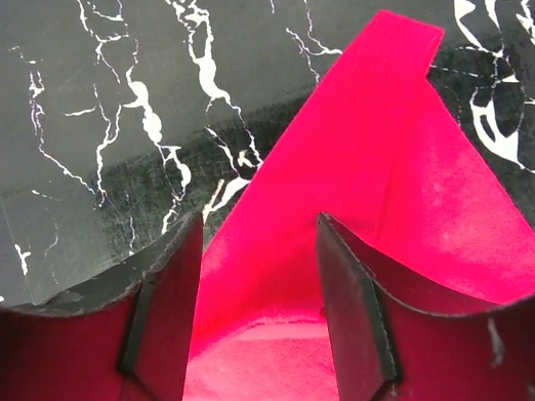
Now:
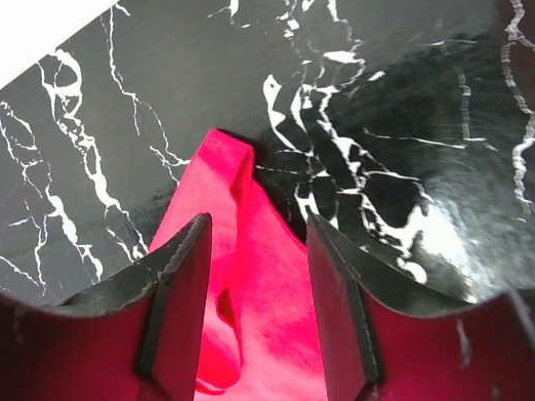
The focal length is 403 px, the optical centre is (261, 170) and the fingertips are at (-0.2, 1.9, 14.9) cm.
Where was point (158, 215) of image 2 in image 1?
[282, 114]
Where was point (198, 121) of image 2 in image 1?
[358, 2]
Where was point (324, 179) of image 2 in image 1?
[510, 86]
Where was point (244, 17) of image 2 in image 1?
out of view
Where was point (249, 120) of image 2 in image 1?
[427, 7]
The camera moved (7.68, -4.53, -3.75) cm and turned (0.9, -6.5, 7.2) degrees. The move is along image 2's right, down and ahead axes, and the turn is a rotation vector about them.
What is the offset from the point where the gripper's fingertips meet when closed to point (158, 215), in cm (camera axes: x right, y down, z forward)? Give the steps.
In image 1: (282, 114)
Lens distortion: small
Without the rotation = (282, 114) rotated by (-0.9, 6.5, -7.2) degrees = (321, 115)
Disparity in x = 321 - 158 = 163 px
Pixels from centre = 321 - 261 = 60 px
Depth = (focal length * move right - pixels from centre * move ahead) / disparity = (403 * 7.68 - 60 * (-3.75)) / 163 = (3095.04 - (-225)) / 163 = 3320.04 / 163 = 20.4 cm
Right of the camera = (x - centre x) * depth / focal length = (158 - 261) * 20.4 / 403 = -5.2 cm
Down from the camera = (y - centre y) * depth / focal length = (215 - 170) * 20.4 / 403 = 2.3 cm
From the fingertips = (right, down, depth) - fingertips = (-5.2, 2.3, 20.4) - (-0.2, 1.9, 14.9) = (-5.0, 0.4, 5.5) cm
Between the fingers? no
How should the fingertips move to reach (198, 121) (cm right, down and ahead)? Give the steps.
In image 1: (358, 2)
Lens distortion: small
Without the rotation = (358, 2) rotated by (-0.9, 6.5, -7.2) degrees = (385, -10)
Disparity in x = 385 - 198 = 187 px
Pixels from centre = 385 - 261 = 124 px
Depth = (focal length * move right - pixels from centre * move ahead) / disparity = (403 * 7.68 - 124 * (-3.75)) / 187 = (3095.04 - (-465)) / 187 = 3560.04 / 187 = 19.0 cm
Right of the camera = (x - centre x) * depth / focal length = (198 - 261) * 19.0 / 403 = -3.0 cm
Down from the camera = (y - centre y) * depth / focal length = (121 - 170) * 19.0 / 403 = -2.3 cm
From the fingertips = (right, down, depth) - fingertips = (-3.0, -2.3, 19.0) - (-0.2, 1.9, 14.9) = (-2.8, -4.2, 4.1) cm
Between the fingers? no
